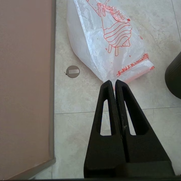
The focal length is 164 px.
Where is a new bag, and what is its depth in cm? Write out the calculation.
Location: (110, 42)
Edge pixels: (74, 53), (134, 23)
Span in pixels = √((134 − 74)² + (53 − 23)²) = 67 px
Actual span ≈ 29.8 cm
Depth = focal length × actual span ÷ span in pixels = 164 × 29.8 ÷ 67 = 72.9 cm
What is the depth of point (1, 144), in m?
0.33
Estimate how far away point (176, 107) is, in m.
0.71
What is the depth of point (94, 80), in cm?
72.1
